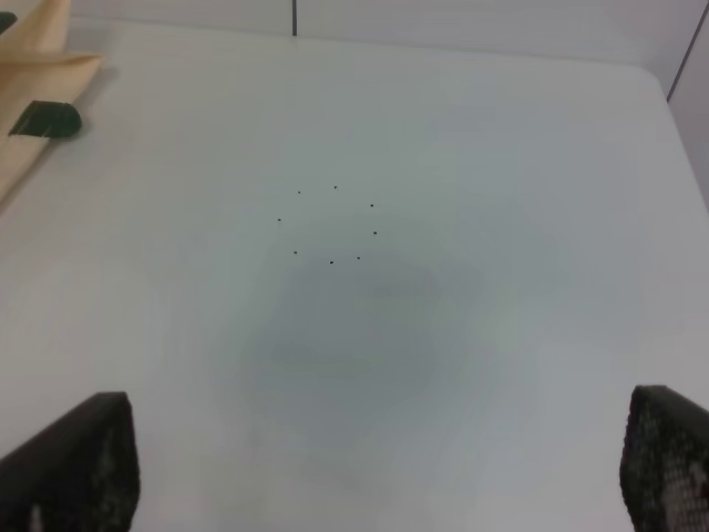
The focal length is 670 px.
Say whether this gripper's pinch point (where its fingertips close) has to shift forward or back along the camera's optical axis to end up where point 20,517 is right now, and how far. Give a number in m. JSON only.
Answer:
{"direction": "back", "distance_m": 0.027}

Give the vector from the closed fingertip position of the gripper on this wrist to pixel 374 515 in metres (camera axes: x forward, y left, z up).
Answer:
(0.240, -0.007, -0.102)

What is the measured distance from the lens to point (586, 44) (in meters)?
0.682

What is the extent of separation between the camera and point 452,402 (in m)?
0.412

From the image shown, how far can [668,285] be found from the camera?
48.7 cm

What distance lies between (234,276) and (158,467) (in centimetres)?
14.8

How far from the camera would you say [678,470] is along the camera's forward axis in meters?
0.111

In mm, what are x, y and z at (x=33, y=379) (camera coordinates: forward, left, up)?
(411, 195, -68)

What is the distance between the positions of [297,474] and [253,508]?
2.9 cm

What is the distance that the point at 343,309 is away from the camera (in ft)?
1.507

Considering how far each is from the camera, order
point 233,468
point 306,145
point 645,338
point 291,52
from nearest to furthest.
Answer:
point 233,468, point 645,338, point 306,145, point 291,52

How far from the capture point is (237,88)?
2.098 feet

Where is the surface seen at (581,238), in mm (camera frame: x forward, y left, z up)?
(517, -171, 21)

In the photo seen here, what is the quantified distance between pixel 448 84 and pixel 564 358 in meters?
0.322

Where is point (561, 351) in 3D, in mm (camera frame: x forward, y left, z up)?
(443, -133, -55)

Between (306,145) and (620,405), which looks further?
(306,145)

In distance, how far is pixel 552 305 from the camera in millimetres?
470

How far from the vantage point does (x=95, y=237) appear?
19.68 inches

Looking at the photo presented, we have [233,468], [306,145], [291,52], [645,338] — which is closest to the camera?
[233,468]

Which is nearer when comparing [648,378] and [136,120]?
[648,378]

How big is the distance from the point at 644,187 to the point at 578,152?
0.063 metres

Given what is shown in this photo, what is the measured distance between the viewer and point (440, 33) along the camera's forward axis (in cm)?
69.1

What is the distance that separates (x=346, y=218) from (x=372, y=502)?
9.01 inches

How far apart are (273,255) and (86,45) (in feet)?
1.149

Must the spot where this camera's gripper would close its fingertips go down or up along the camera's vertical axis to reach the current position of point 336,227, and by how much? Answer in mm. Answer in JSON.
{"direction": "up", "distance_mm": 60}

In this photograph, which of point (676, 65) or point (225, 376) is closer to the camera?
point (225, 376)

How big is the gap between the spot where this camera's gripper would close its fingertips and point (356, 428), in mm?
284
